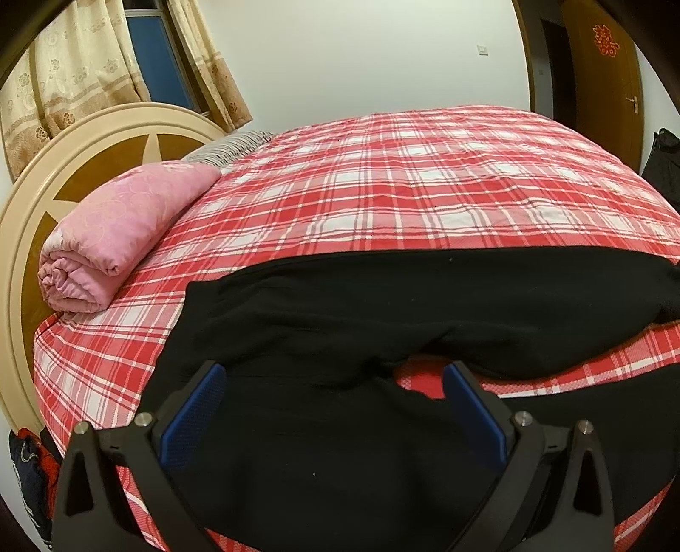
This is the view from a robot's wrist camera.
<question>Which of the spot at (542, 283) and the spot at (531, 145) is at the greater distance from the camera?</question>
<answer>The spot at (531, 145) is further away.</answer>
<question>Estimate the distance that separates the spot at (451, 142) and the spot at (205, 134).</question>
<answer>That's roughly 137.7 cm.</answer>
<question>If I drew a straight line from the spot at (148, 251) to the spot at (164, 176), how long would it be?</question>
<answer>That's roughly 24.5 cm.</answer>
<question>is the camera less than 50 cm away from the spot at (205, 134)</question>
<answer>No.</answer>
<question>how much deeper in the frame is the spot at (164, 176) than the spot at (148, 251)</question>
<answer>By about 7.7 cm.</answer>
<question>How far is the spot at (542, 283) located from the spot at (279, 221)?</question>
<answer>Just about 38.7 cm.</answer>
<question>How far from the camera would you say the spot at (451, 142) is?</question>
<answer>About 54.5 cm from the camera.</answer>
